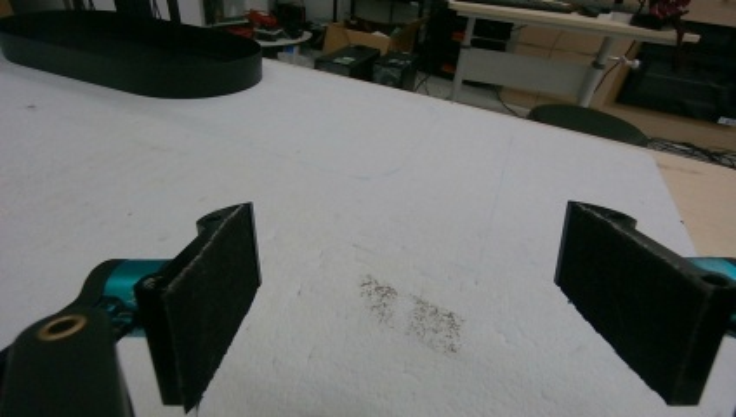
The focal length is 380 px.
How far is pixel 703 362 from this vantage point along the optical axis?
0.220 ft

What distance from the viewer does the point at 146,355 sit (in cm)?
12.6

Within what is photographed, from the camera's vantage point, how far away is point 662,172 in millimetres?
311

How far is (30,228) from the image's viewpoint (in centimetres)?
18.8

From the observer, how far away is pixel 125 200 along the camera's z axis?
212 millimetres

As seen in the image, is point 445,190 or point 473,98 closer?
point 445,190

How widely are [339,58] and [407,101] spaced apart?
52.68 inches

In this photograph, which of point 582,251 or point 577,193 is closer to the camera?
point 582,251

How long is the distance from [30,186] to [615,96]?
259.7 centimetres

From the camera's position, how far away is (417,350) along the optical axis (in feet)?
0.489

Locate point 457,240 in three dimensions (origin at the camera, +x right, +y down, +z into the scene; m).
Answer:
(0.050, 0.017, 0.208)

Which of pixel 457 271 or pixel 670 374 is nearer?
pixel 670 374

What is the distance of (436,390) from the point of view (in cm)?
13.6

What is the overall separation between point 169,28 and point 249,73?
188 mm

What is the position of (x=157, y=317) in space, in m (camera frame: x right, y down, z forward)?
(-0.035, 0.018, 0.062)

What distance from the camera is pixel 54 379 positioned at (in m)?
0.046

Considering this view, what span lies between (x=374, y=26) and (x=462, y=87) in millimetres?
751
